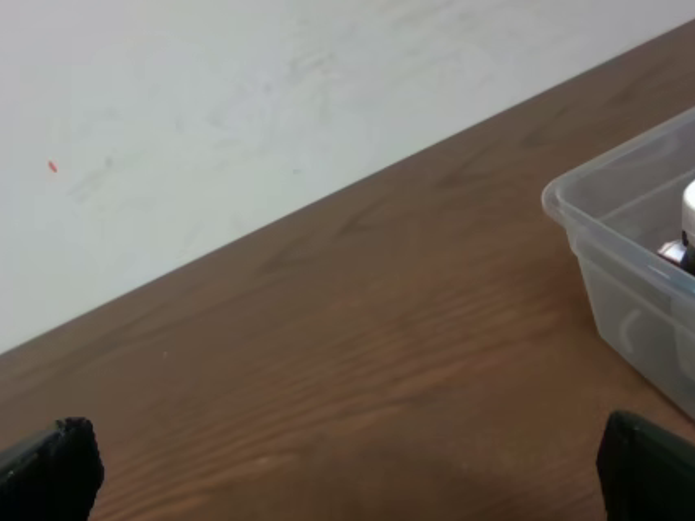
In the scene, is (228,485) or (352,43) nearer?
(228,485)

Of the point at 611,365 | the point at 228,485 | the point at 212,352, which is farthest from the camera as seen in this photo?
the point at 212,352

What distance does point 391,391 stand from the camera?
34.1 centimetres

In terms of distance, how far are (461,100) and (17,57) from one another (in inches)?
18.79

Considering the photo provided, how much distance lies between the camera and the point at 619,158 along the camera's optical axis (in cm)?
27.8

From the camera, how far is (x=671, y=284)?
203mm

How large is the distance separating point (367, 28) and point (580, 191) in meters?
0.371

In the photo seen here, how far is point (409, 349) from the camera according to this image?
0.367 meters

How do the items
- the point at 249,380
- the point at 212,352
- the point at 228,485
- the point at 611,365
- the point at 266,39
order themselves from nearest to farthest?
the point at 611,365, the point at 228,485, the point at 249,380, the point at 212,352, the point at 266,39

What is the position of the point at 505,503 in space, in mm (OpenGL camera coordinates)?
(75, -116, -254)

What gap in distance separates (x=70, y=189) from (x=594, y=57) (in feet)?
2.060

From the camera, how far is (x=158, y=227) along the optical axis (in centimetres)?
62.1

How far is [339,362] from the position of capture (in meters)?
0.385

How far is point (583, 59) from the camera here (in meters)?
0.628

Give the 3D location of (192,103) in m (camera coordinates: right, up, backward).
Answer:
(-0.168, 0.170, -0.565)

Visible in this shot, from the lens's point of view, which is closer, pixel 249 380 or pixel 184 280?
pixel 249 380

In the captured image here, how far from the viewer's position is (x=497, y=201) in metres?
0.477

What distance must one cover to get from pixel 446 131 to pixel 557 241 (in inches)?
10.86

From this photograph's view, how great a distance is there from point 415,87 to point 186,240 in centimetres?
32.4

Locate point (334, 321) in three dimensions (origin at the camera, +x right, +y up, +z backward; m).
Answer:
(-0.011, -0.049, -0.426)

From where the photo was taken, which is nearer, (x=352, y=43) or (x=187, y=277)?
(x=352, y=43)

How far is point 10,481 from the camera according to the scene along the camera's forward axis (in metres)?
0.071

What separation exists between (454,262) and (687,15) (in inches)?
18.86
